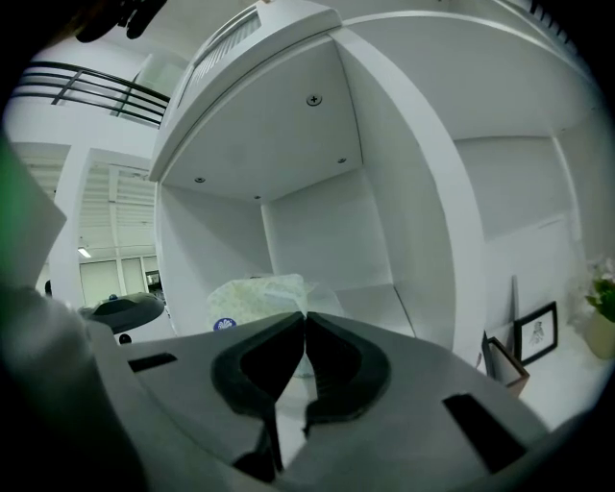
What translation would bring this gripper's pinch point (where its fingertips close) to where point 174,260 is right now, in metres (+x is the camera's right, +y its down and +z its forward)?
(-0.171, -0.030, 0.047)

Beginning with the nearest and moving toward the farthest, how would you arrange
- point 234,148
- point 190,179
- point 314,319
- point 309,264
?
1. point 314,319
2. point 234,148
3. point 190,179
4. point 309,264

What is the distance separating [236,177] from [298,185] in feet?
0.417

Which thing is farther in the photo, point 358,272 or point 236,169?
point 358,272

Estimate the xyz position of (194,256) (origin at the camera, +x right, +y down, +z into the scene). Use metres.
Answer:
(-0.166, 0.018, 0.182)

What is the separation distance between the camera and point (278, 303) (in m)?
0.121

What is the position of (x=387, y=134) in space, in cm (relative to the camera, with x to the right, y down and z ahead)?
(4.6, -6.3, 6.5)

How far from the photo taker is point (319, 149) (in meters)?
0.182

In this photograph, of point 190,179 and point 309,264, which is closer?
point 190,179

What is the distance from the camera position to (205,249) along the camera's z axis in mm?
200

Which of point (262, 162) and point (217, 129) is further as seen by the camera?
point (262, 162)

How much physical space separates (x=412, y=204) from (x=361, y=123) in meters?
0.106

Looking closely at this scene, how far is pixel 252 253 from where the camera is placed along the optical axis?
29.5cm

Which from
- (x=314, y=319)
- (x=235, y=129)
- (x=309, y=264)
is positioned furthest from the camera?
(x=309, y=264)

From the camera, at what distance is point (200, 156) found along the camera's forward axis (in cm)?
13.3

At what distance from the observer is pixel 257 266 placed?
301mm

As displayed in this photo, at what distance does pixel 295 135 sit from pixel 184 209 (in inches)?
7.43

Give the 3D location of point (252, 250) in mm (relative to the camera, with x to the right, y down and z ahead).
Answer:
(-118, 14, 297)

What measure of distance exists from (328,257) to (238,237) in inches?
7.21

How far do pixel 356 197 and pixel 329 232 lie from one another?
0.087 metres

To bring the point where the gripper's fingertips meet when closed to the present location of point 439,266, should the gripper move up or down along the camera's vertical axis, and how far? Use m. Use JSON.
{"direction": "up", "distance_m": 0.043}

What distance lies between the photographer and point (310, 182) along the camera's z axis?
0.283 metres

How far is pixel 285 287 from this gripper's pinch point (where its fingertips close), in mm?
25

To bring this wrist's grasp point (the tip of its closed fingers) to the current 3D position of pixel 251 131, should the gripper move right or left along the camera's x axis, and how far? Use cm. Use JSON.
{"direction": "left", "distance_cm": 5.3}

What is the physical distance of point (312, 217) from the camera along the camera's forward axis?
30.3cm

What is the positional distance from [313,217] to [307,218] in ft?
0.051

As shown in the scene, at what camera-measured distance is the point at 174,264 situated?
152 mm
